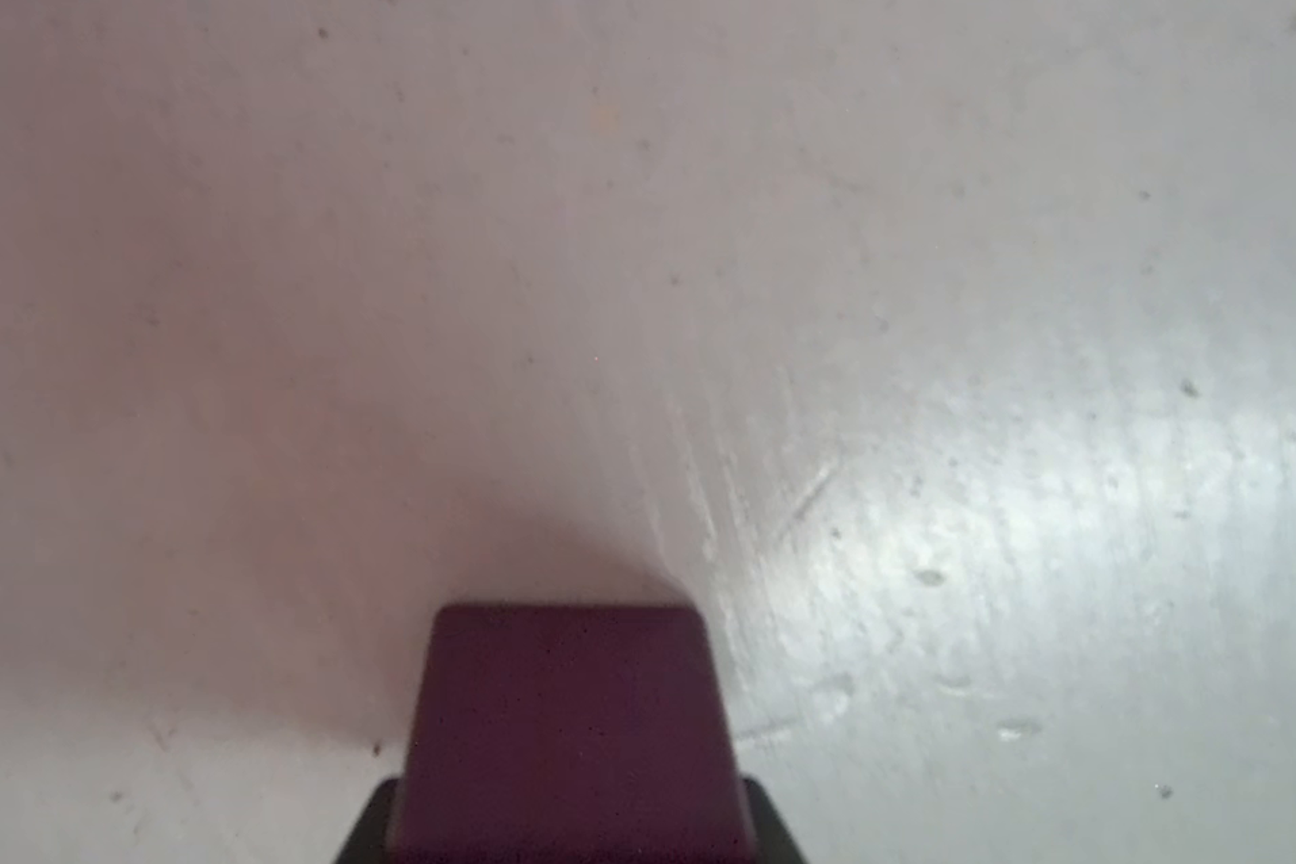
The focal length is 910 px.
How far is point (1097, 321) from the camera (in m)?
0.09
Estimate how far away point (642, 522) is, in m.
0.10
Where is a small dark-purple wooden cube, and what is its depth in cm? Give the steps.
Position in the image: (569, 824)
Edges: (390, 848), (753, 848)
Size in the image = 753 − 390 = 363 px
Actual size ≈ 3.0 cm
Depth = focal length × actual size ÷ size in the image = 910 × 3.0 ÷ 363 = 7.5 cm
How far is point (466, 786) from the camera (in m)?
0.08
